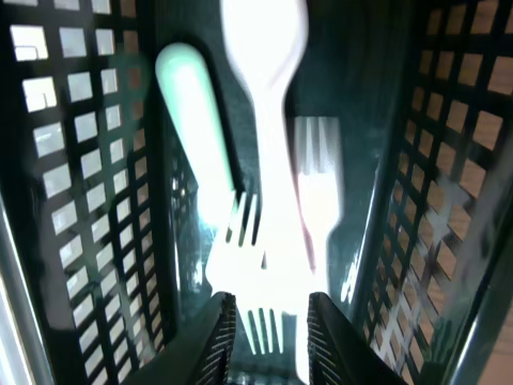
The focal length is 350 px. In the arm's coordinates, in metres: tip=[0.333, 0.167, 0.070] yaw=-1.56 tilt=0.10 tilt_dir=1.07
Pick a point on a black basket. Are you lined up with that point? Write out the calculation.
Black basket: at (459, 81)
Spot straight below the gripper: (282, 218)
Offset right in the picture ≈ 0.051 m
Offset up in the picture ≈ 0.060 m
Picture right, in the arm's axes = (cos(yaw), sin(yaw)) = (cos(-1.56), sin(-1.56)) = (0.011, -1.000)
Picture up, in the arm's axes = (-sin(yaw), cos(yaw)) = (1.000, 0.011)
Move = offset right × picture right + offset up × picture up = 0.051 × (0.011, -1.000) + 0.060 × (1.000, 0.011) = (0.061, -0.050) m
Goal = tip + move = (0.333, 0.167) + (0.061, -0.050) = (0.394, 0.117) m
Length of the move = √(0.061² + (-0.050)²) = 0.079 m
Lined up (within 0.02 m)? 0.079 ≥ 0.02, so no
